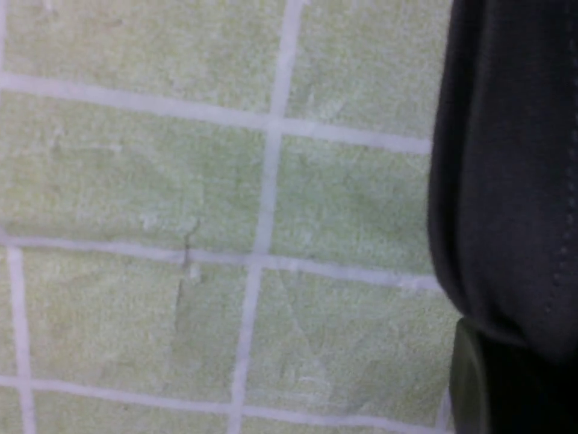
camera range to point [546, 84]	0.09 m
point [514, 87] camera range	0.09 m
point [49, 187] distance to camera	0.10 m
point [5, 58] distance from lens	0.09 m
